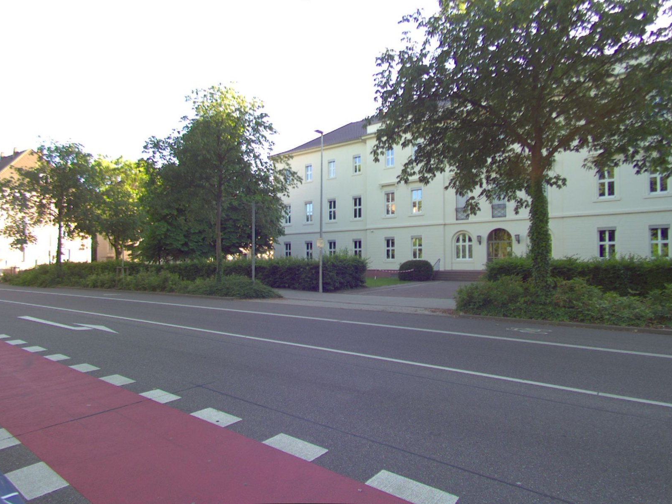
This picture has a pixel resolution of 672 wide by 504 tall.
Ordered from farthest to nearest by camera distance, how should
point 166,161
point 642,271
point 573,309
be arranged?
1. point 166,161
2. point 642,271
3. point 573,309

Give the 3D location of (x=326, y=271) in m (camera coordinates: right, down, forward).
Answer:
(-0.51, 1.05, 22.58)

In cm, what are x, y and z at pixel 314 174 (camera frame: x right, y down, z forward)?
(-227, -789, 4369)

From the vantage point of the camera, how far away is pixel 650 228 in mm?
27083

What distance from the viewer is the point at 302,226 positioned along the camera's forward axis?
44447mm

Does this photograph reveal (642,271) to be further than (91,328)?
Yes

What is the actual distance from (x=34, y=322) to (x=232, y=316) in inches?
195

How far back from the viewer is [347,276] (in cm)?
2375

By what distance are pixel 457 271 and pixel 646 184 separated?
13080 millimetres

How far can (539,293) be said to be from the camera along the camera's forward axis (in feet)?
39.8

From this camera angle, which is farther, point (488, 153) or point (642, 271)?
point (642, 271)

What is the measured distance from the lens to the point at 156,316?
456 inches

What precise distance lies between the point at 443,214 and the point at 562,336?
2658cm

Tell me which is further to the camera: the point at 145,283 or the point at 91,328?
the point at 145,283

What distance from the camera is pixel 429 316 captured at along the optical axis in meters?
12.8

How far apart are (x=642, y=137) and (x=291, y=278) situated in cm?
1704

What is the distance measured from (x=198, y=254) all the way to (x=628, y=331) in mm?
28020

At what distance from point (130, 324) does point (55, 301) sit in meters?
9.22

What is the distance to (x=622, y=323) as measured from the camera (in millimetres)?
10380

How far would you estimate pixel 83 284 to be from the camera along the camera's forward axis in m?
26.5

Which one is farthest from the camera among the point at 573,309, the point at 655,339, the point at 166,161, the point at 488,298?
the point at 166,161

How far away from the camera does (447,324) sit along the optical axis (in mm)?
10675

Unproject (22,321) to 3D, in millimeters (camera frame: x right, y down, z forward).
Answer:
(-7983, 1733, 10145)
